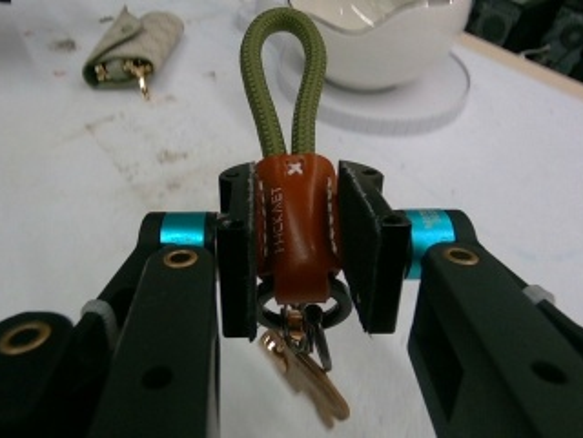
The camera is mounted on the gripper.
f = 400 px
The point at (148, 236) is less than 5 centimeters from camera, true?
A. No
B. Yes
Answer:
A
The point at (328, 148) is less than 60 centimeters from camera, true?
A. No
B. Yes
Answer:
B
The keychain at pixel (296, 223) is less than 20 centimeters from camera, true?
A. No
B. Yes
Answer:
B
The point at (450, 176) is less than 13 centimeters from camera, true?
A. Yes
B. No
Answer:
B
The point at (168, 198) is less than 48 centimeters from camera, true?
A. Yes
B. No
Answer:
A
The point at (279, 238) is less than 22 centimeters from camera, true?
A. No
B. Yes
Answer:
B
